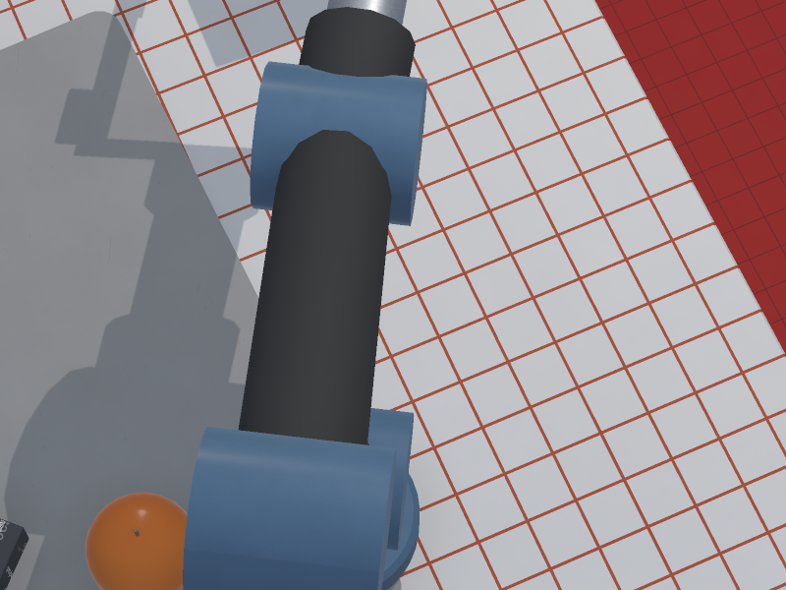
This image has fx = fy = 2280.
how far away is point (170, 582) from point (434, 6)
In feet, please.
1.5
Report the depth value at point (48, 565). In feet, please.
4.7
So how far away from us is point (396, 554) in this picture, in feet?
4.6
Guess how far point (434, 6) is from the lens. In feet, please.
5.2
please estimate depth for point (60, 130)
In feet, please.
5.1
